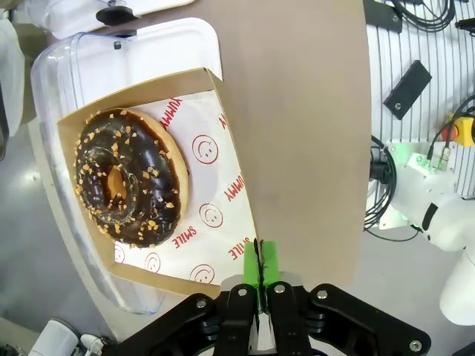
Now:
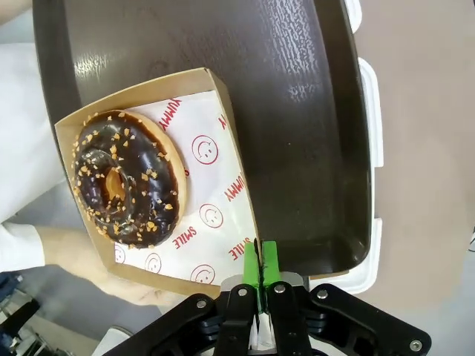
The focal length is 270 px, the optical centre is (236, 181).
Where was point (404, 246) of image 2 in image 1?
[273, 216]
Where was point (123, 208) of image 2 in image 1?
moved
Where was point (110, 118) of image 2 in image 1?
moved
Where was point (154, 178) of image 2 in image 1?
moved
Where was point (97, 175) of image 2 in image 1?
moved
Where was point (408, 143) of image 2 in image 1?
[262, 101]
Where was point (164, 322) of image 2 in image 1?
on the gripper
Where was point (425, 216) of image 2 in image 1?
[294, 183]
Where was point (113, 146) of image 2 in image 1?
moved
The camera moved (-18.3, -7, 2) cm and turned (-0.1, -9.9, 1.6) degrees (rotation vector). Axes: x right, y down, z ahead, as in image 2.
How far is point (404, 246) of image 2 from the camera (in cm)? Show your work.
Same point in image 1: (273, 216)
Lens distortion: too large to triangulate
Depth ≈ 46.3 cm
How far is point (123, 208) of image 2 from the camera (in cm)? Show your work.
Same point in image 1: it moved, so can't triangulate
Depth ≈ 14.9 cm
